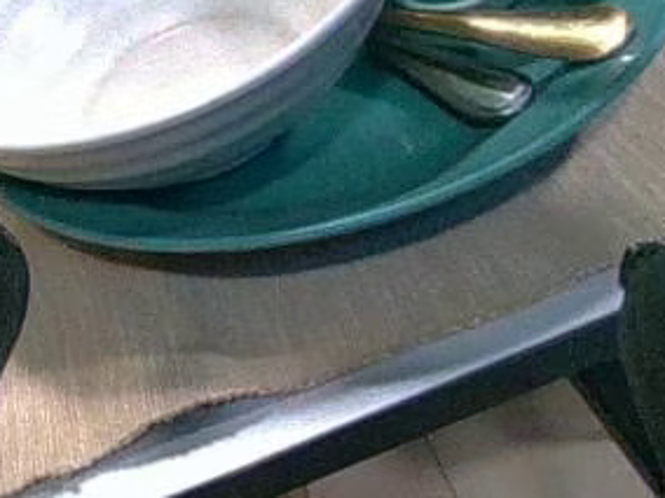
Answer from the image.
Work out whether the spot at pixel (x=90, y=443) or the teal plate at (x=511, y=64) is the more distant one. Tell me briefly.
=> The teal plate at (x=511, y=64) is farther.
What's the distance between the teal plate at (x=511, y=64) and the spot at pixel (x=319, y=288)? Round it. Tell me briefly.
=> It's about 0.09 m.
how far away is the spot at pixel (x=183, y=307) from the camera in this shot
Round it. Tell me briefly.
=> That's 0.24 m.
What's the z-distance of the spot at pixel (x=38, y=433) from the camera? Round it. Tell me briefly.
=> The depth is 0.23 m.
Which one's further back, the spot at pixel (x=532, y=272) or the spot at pixel (x=478, y=33)? Tell me briefly.
=> The spot at pixel (x=478, y=33) is more distant.
